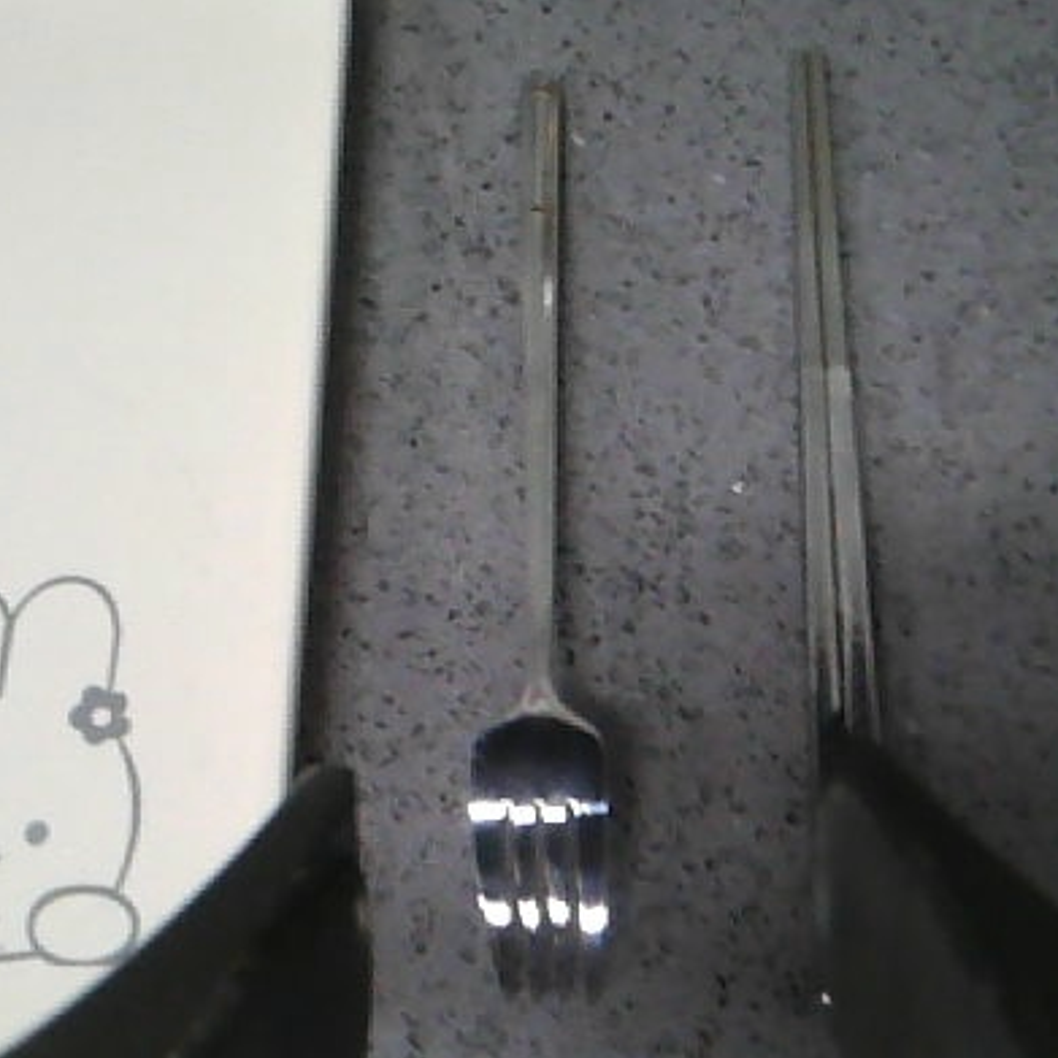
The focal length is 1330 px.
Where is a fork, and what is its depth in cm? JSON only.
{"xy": [539, 799], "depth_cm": 22.8}
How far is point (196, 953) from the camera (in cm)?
8.3
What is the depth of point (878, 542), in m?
0.251
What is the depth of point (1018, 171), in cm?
27.3
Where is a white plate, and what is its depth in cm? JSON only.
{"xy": [23, 136], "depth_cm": 30.2}
